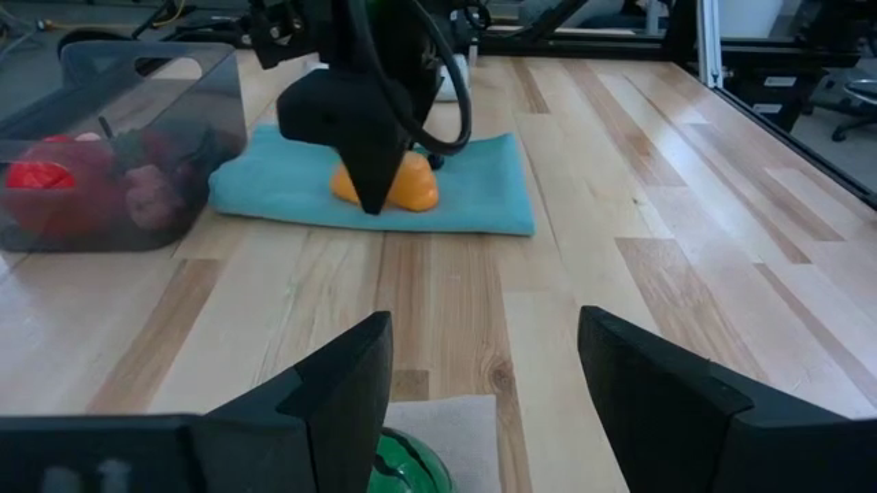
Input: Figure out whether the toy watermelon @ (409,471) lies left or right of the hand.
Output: Left
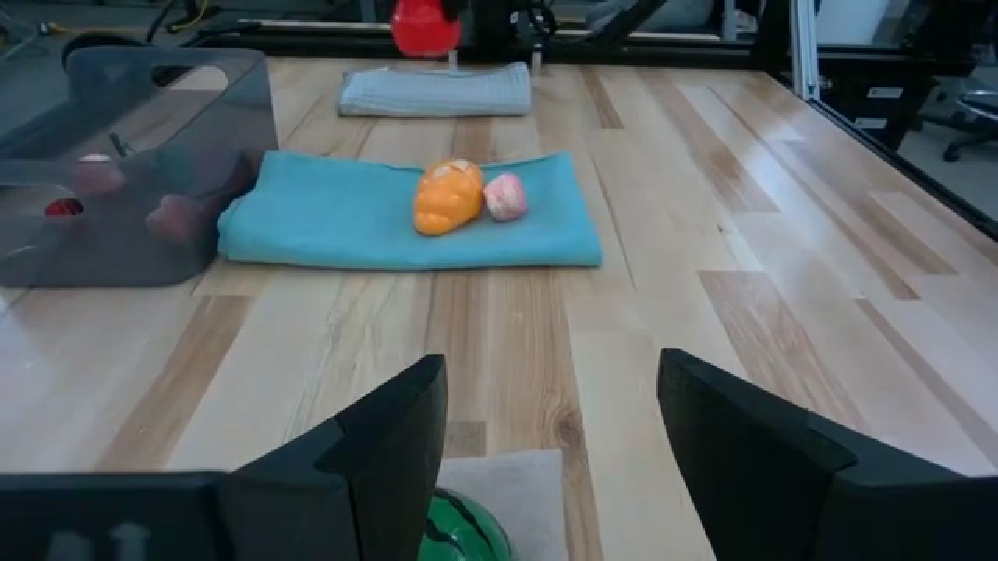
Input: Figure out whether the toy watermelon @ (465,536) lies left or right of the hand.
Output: Left
